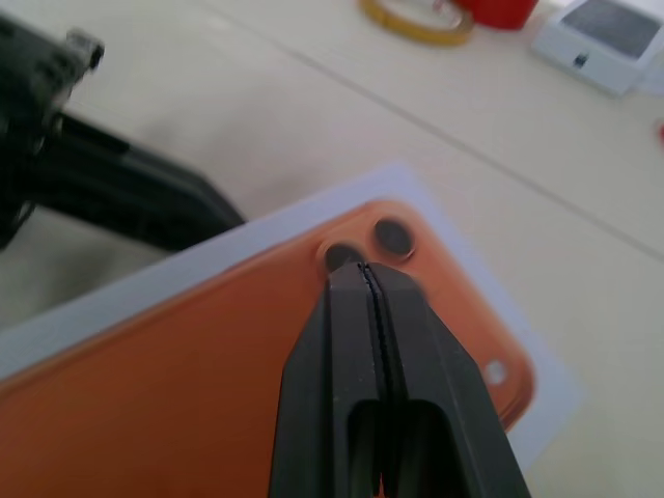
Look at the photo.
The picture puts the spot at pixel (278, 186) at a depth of 20.2 cm.
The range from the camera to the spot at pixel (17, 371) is 9.4 cm.
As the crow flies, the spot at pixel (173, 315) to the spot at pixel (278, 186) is 11.0 cm.
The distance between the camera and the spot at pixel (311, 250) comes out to 12.5 cm.
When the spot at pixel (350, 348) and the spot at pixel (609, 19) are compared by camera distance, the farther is the spot at pixel (609, 19).
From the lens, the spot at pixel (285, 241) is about 12.2 cm away.
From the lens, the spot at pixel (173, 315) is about 10.4 cm away.
